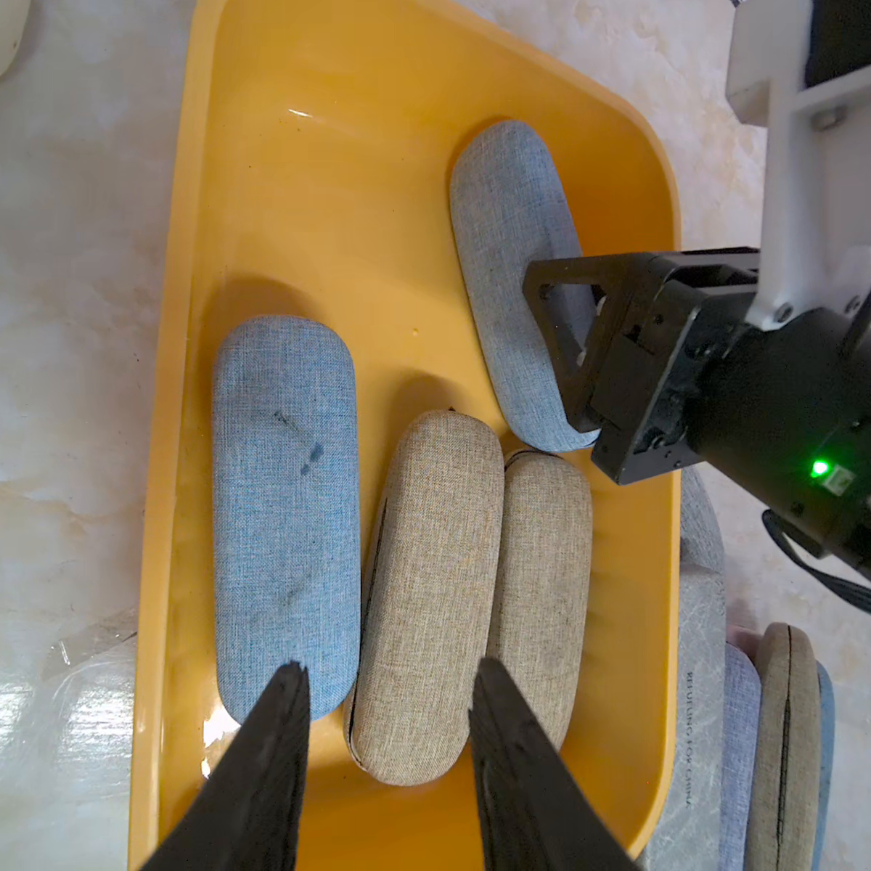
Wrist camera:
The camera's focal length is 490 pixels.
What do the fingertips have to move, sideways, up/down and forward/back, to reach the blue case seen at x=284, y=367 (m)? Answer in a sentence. Shift 0.038 meters to the left, 0.019 meters up and 0.119 meters forward.
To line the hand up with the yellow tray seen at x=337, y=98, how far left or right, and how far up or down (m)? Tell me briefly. Adjust 0.021 meters to the left and 0.112 meters up.
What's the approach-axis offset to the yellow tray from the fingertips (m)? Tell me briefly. That'd be 0.210 meters.
